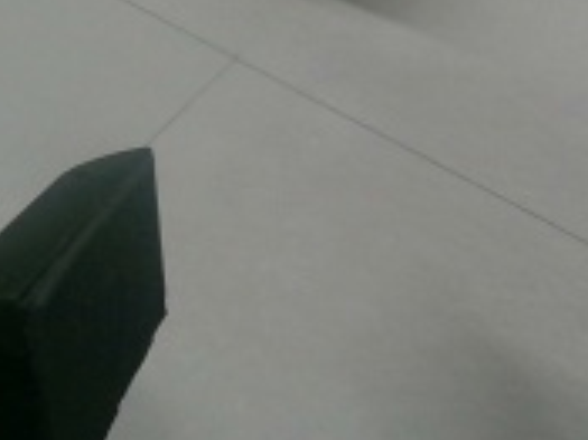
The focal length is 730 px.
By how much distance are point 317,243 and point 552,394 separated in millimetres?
55

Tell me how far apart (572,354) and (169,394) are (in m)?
0.076

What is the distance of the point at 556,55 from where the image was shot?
175 mm

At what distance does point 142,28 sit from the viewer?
19.2 cm

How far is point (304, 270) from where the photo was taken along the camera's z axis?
0.152 meters

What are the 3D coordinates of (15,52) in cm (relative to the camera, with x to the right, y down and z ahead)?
(-7.1, -4.4, 19.2)

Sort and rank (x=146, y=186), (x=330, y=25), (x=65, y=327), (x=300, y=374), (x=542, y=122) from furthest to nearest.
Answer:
1. (x=330, y=25)
2. (x=542, y=122)
3. (x=300, y=374)
4. (x=146, y=186)
5. (x=65, y=327)

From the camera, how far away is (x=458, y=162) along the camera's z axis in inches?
6.36

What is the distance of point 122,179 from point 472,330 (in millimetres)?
80

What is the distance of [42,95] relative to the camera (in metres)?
0.183

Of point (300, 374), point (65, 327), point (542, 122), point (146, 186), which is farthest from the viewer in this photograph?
point (542, 122)

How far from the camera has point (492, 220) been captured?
153 mm

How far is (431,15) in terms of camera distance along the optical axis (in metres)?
0.185

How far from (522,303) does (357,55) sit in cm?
7.5

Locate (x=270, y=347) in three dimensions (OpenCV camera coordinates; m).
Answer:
(-0.004, 0.024, 0.144)

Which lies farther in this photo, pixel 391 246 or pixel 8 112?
pixel 8 112

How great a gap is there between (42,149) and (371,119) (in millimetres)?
77

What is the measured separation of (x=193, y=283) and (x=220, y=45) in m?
0.067

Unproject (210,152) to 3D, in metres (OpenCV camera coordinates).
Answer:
(-0.019, -0.016, 0.169)

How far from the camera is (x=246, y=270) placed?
6.03 inches

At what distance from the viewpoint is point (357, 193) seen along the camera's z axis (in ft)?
0.525

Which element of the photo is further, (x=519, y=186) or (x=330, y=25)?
(x=330, y=25)
